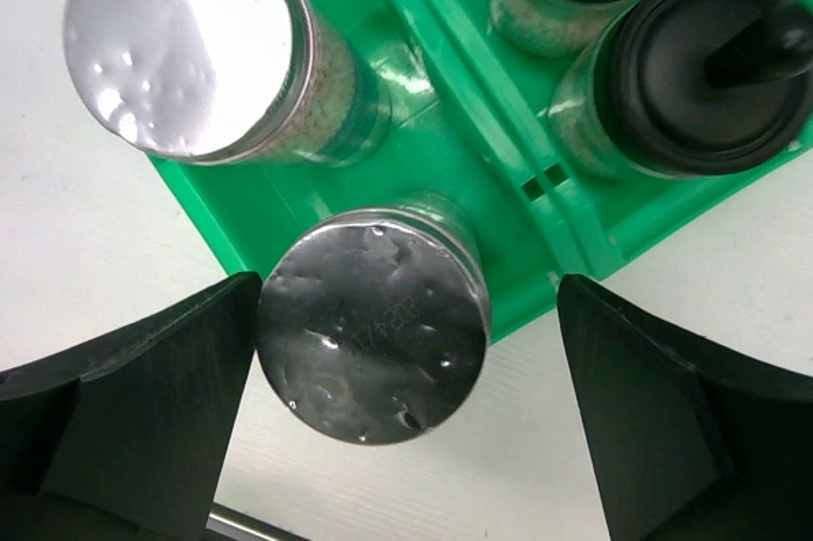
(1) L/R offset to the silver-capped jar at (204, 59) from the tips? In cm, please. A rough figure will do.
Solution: left 5 centimetres
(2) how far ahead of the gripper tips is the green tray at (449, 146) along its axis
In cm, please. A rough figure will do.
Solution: 12 centimetres
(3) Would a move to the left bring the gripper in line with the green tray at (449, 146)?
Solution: no
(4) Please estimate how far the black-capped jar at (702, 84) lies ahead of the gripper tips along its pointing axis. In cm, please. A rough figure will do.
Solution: 5 centimetres
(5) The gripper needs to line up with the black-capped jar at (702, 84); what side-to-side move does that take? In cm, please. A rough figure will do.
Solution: right 8 centimetres
